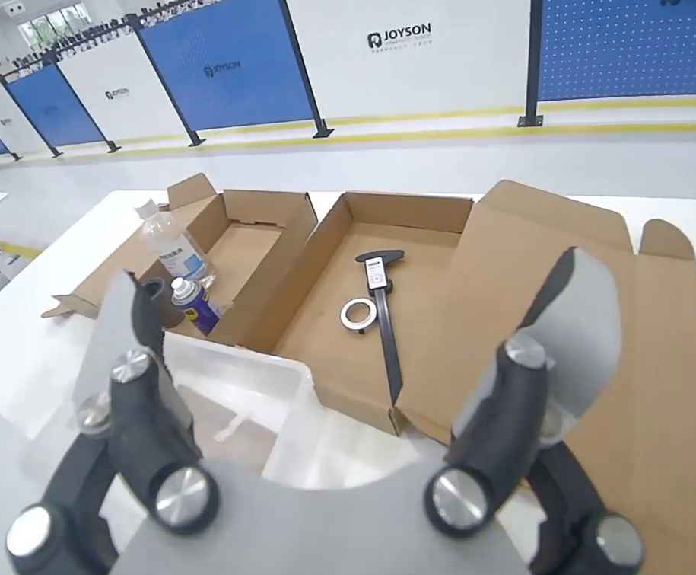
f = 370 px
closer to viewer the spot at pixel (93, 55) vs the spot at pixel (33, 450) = the spot at pixel (33, 450)
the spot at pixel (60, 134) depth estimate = 4.29 m
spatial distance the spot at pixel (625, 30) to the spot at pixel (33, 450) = 2.60 m
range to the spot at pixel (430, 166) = 2.17 m
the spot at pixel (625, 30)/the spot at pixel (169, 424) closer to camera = the spot at pixel (169, 424)
